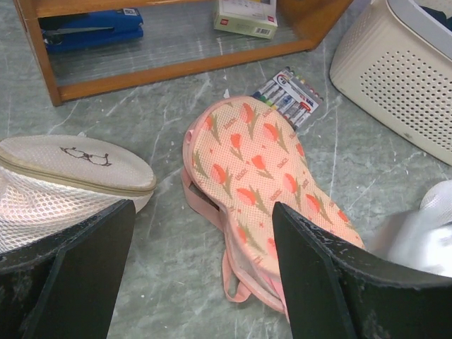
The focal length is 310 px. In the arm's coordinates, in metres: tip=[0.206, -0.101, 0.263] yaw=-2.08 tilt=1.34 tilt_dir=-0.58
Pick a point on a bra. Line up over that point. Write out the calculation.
Bra: pixel (233, 286)
Spot straight below the gripper: (150, 271)
Offset right in the picture ≈ 0.107 m
Offset up in the picture ≈ -0.015 m
Picture right, in the arm's axes = (cos(yaw), sin(yaw)) = (cos(-2.08), sin(-2.08)) = (-0.487, -0.873)
Picture up, in the arm's axes = (-sin(yaw), cos(yaw)) = (0.873, -0.487)
Move = offset right × picture right + offset up × picture up = 0.107 × (-0.487, -0.873) + (-0.015) × (0.873, -0.487) = (-0.065, -0.086) m
Goal = tip + move = (0.206, -0.101) + (-0.065, -0.086) = (0.141, -0.187) m
Distance to move = √((-0.065)² + (-0.086)²) = 0.108 m
Lined up before moving (within 0.02 m)? 0.108 ≥ 0.02, so no
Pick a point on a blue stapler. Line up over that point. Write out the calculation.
Blue stapler: pixel (94, 25)
Spot straight below the gripper: (150, 271)
Offset right in the picture ≈ -0.119 m
Offset up in the picture ≈ 0.326 m
Picture right, in the arm's axes = (cos(yaw), sin(yaw)) = (cos(-2.08), sin(-2.08)) = (-0.487, -0.873)
Picture up, in the arm's axes = (-sin(yaw), cos(yaw)) = (0.873, -0.487)
Move = offset right × picture right + offset up × picture up = -0.119 × (-0.487, -0.873) + 0.326 × (0.873, -0.487) = (0.343, -0.055) m
Goal = tip + move = (0.206, -0.101) + (0.343, -0.055) = (0.549, -0.156) m
Distance to move = √(0.343² + (-0.055)²) = 0.347 m
Lined up before moving (within 0.02 m)? 0.347 ≥ 0.02, so no
